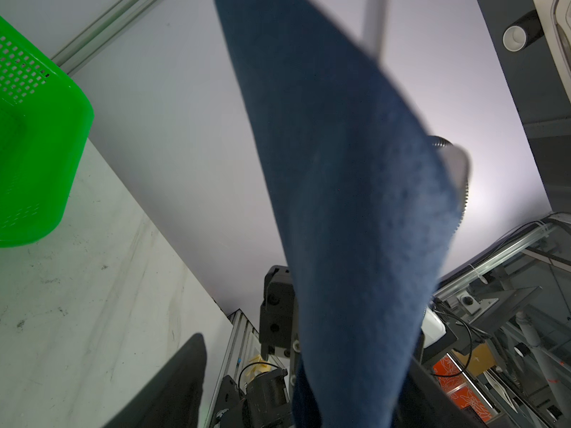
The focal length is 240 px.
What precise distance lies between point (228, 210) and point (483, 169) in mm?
711

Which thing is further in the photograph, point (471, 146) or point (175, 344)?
point (471, 146)

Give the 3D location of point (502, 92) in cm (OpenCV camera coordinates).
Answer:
(56.1, -29.4, 59.3)

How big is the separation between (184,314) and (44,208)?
0.32m

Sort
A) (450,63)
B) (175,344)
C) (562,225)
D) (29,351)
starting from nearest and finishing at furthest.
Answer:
(29,351) → (175,344) → (450,63) → (562,225)

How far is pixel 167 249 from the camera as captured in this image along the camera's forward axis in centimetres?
59.9

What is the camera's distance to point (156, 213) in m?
0.69

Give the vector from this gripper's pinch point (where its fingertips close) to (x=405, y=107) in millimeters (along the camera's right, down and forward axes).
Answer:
(20, -69, -48)

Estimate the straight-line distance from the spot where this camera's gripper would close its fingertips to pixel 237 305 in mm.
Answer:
701

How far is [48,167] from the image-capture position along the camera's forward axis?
340 millimetres

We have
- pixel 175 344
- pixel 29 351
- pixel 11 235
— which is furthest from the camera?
pixel 175 344

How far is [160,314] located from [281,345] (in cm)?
39.8

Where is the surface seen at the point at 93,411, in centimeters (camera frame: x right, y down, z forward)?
(-23.1, 22.3, 30.4)

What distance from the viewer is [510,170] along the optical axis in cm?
63.7

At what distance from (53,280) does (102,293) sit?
0.217ft

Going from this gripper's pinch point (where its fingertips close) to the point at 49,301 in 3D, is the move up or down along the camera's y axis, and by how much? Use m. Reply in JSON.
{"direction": "down", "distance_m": 0.056}

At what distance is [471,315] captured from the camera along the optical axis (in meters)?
0.67

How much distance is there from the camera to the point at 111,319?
38.4cm

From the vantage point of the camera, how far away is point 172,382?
0.07 m

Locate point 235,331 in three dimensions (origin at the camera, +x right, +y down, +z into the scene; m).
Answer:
(-0.133, 0.295, 0.658)

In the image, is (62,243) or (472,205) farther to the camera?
(472,205)

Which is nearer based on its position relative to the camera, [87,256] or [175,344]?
[87,256]

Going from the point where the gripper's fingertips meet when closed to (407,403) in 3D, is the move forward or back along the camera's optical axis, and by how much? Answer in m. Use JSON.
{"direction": "back", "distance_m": 0.026}

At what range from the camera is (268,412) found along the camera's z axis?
0.38m

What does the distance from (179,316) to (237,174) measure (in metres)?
0.34

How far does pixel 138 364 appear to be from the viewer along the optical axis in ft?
1.25

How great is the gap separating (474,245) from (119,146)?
1.03 m
